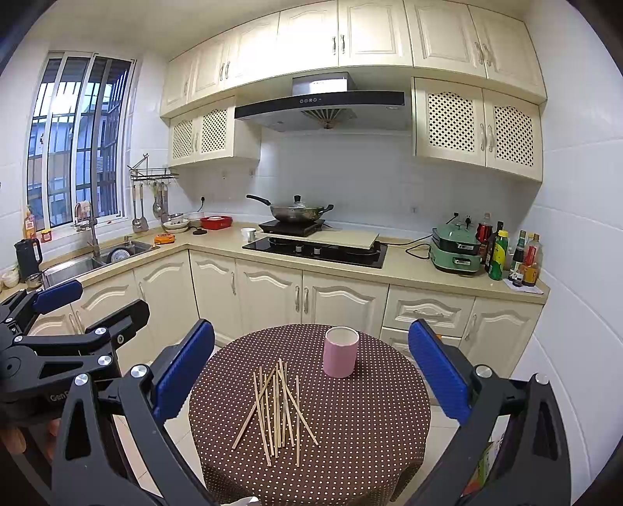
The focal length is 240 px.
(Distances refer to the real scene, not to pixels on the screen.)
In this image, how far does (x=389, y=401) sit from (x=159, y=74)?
239.8 cm

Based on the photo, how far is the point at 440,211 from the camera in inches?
49.46

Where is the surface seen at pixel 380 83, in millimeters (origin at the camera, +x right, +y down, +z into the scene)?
(370, -916, 1012)

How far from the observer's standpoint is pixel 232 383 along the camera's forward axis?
488mm

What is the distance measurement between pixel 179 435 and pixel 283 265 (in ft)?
3.46

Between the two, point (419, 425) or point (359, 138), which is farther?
point (359, 138)

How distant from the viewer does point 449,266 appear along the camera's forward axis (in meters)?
0.93

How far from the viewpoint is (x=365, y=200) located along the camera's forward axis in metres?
1.43

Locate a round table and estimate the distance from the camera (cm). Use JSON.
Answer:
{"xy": [370, 428], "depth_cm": 37.7}

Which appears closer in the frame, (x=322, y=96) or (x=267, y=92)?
(x=322, y=96)

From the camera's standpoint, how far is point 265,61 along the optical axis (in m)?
0.99

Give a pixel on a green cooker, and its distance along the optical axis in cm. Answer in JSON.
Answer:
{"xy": [455, 249], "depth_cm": 90.0}

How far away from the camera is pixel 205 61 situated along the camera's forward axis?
3.671 ft

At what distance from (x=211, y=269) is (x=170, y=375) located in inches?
53.08

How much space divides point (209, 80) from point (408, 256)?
1.64 m

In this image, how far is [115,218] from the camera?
1.30m

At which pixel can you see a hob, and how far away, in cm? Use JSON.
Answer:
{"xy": [292, 227], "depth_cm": 124.6}

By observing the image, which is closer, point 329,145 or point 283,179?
point 329,145

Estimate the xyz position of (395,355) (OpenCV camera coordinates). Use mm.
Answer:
(236, 282, 603)

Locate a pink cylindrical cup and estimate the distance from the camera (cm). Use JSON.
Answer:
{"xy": [340, 352], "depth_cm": 49.3}

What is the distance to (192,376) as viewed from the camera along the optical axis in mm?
91

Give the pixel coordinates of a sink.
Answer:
(99, 261)
